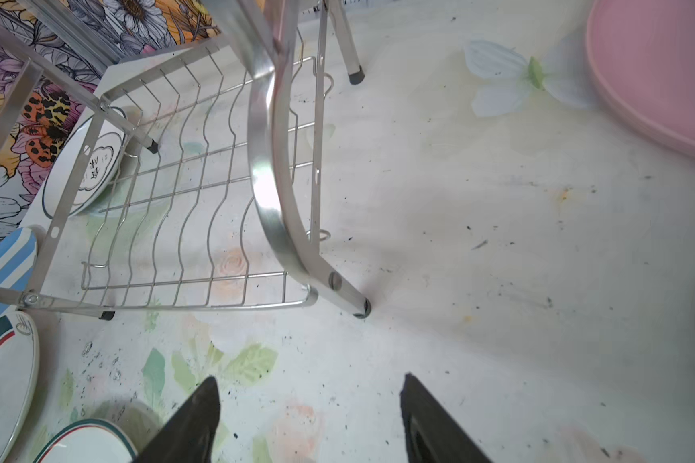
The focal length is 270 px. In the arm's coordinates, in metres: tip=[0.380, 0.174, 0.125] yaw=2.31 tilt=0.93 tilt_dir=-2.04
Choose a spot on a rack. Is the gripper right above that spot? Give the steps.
Rack: pixel (173, 243)
Where the gripper would land: (375, 370)
Gap right in the image: about -0.227 m
Gap up in the image: about 0.124 m
Image right, in the arm's axes = (cos(yaw), sin(yaw)) = (cos(2.31), sin(2.31)) = (-0.674, 0.739)
Image up, in the arm's axes = (-sin(yaw), cos(yaw)) = (-0.739, -0.674)
Move = gap right * image right + gap up * image up = -0.227 * (-0.674, 0.739) + 0.124 * (-0.739, -0.674) = (0.061, -0.251) m
Target = tip + move = (0.380, 0.174) + (0.061, -0.251) = (0.441, -0.077) m
Distance to move = sqrt(0.061^2 + (-0.251)^2) = 0.258 m
Lined up (within 0.02 m)? 0.258 >= 0.02, so no
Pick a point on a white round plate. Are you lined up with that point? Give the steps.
White round plate: pixel (90, 442)
Where the gripper would land: (375, 370)
Gap right in the image: about -0.272 m
Gap up in the image: about -0.064 m
Image right, in the arm's axes = (cos(yaw), sin(yaw)) = (cos(2.31), sin(2.31)) = (-0.674, 0.739)
Image up, in the arm's axes = (-sin(yaw), cos(yaw)) = (-0.739, -0.674)
Move = gap right * image right + gap up * image up = -0.272 * (-0.674, 0.739) + (-0.064) * (-0.739, -0.674) = (0.231, -0.158) m
Target = tip + move = (0.380, 0.174) + (0.231, -0.158) = (0.611, 0.016) m
Distance to move = sqrt(0.231^2 + (-0.158)^2) = 0.280 m
Lined up (within 0.02 m)? 0.280 >= 0.02, so no
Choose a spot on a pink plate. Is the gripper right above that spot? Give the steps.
Pink plate: pixel (628, 69)
Where the gripper would land: (375, 370)
Gap right in the image: about 0.193 m
Gap up in the image: about 0.182 m
Image right, in the arm's axes = (cos(yaw), sin(yaw)) = (cos(2.31), sin(2.31)) = (-0.674, 0.739)
Image up, in the arm's axes = (-sin(yaw), cos(yaw)) = (-0.739, -0.674)
Move = gap right * image right + gap up * image up = 0.193 * (-0.674, 0.739) + 0.182 * (-0.739, -0.674) = (-0.265, 0.020) m
Target = tip + move = (0.380, 0.174) + (-0.265, 0.020) = (0.115, 0.194) m
Distance to move = sqrt((-0.265)^2 + 0.020^2) = 0.266 m
Lined up (within 0.02 m)? 0.266 >= 0.02, so no
